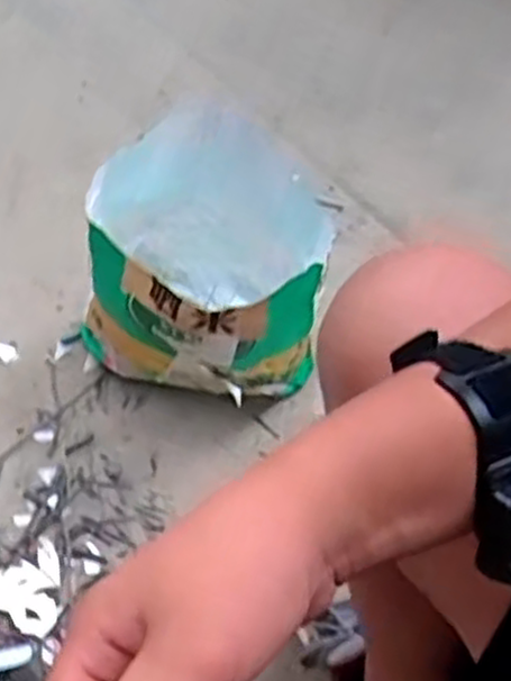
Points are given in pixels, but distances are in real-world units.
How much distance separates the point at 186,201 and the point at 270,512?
674 millimetres

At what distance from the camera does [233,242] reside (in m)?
0.965

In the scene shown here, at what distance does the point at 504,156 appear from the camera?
133.6 cm

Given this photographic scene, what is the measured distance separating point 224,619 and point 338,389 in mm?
230

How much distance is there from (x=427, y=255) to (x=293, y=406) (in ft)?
1.738

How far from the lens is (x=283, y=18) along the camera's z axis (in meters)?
1.361

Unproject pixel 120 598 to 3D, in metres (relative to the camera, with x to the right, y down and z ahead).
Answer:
(-0.045, 0.087, 0.277)

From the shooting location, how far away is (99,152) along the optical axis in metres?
1.217

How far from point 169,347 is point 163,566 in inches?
22.15

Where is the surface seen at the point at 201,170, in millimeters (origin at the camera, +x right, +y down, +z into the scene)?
(-58, -169, 882)

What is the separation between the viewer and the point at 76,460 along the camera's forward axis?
90.9 cm

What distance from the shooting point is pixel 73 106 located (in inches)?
49.87

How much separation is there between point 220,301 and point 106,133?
0.378 metres

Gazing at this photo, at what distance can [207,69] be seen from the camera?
132.6 centimetres

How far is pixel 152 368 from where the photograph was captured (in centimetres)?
88.0

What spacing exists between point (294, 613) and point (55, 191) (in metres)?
0.972

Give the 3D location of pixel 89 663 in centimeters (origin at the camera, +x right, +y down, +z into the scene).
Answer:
(-5.7, 11.2, 27.8)

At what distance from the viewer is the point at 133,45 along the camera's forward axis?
1429 mm
